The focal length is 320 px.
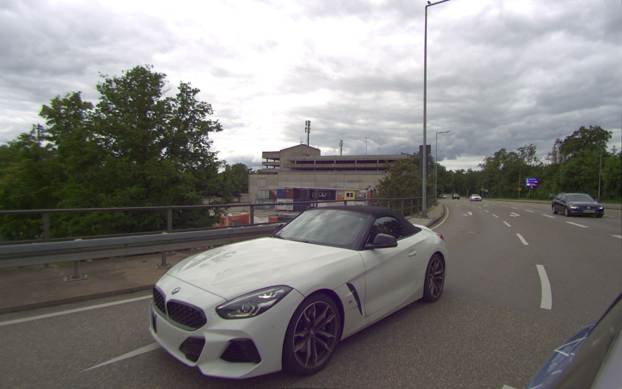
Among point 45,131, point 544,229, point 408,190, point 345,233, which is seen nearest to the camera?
point 345,233

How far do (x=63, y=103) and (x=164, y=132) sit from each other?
32.1 feet

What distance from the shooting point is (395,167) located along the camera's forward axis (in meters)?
36.5

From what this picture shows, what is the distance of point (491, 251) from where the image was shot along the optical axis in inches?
311

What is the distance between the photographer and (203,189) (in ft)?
61.7

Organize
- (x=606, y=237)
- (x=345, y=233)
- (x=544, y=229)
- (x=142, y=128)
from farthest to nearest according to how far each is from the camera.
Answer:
(x=142, y=128), (x=544, y=229), (x=606, y=237), (x=345, y=233)

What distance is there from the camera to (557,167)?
7030cm

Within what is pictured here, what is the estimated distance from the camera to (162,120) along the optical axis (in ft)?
64.9

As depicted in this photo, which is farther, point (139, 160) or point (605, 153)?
point (605, 153)

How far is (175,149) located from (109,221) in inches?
220

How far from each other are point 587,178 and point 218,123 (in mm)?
60858

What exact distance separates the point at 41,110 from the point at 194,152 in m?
10.5

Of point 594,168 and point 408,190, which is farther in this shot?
point 594,168

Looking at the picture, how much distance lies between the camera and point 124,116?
56.6ft

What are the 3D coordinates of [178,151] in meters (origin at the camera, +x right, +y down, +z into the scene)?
(-7.12, -2.11, 17.77)

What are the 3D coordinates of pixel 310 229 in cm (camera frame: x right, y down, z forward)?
(6, 59, 504)

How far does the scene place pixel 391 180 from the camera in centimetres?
3697

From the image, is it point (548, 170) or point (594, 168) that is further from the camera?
point (548, 170)

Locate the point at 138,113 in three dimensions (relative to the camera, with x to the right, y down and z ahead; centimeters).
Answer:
(-863, -380, 1648)

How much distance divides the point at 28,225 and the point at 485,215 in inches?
1081

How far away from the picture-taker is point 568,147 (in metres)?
59.4

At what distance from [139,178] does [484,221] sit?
59.2 feet

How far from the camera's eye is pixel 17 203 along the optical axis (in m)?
18.5
